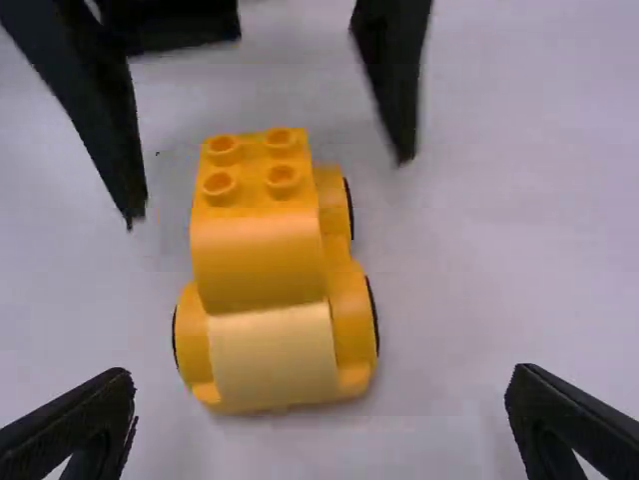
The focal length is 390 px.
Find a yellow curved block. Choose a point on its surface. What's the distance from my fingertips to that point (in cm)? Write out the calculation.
Where the fingertips would meet: pixel (323, 388), depth ≈ 9.5 cm
Yellow curved block: pixel (274, 330), depth ≈ 10.1 cm
Ahead = object depth - fingertip depth = 10.1 - 9.5 = 0.6 cm
Right of the fingertips ≈ -1.3 cm
Down from the fingertips ≈ -1.3 cm
Distance = √(ahead² + right² + down²) = √(0.6² + (-1.3)² + (-1.3)²) = 1.9 cm
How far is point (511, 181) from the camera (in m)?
0.184
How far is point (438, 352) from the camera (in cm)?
13.3
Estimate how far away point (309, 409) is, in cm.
12.4
